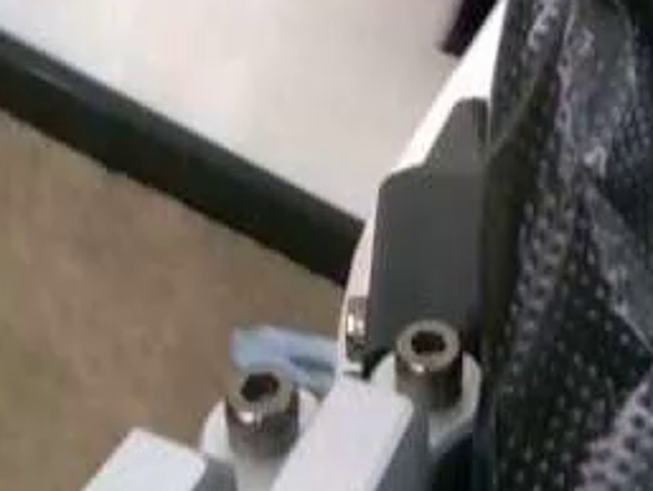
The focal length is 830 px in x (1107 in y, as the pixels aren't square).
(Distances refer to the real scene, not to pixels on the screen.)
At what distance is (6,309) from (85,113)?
9.6 cm

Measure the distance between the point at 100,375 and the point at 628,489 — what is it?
1.452 ft

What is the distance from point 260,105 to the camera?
1.670ft

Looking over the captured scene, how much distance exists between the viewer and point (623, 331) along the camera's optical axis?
8.5 cm

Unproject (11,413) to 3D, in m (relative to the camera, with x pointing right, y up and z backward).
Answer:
(-0.167, -0.066, -0.471)

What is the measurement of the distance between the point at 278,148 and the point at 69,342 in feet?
0.488

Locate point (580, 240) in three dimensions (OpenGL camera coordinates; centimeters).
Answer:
(2.8, 0.0, -8.7)

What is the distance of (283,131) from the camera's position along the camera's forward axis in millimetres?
519

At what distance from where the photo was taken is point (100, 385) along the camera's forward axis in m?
0.494

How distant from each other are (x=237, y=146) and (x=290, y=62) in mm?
74

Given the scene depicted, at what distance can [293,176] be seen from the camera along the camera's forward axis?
1.794 ft

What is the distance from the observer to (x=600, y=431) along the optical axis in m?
0.085

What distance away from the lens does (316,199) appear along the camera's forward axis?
0.542 m

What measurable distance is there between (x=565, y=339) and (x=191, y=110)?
17.88 inches

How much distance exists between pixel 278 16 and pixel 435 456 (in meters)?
0.386

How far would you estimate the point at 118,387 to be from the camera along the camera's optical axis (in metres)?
0.497

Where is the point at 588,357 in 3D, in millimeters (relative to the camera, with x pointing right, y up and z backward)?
(28, -9, -86)

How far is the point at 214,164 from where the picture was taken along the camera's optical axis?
0.523 metres
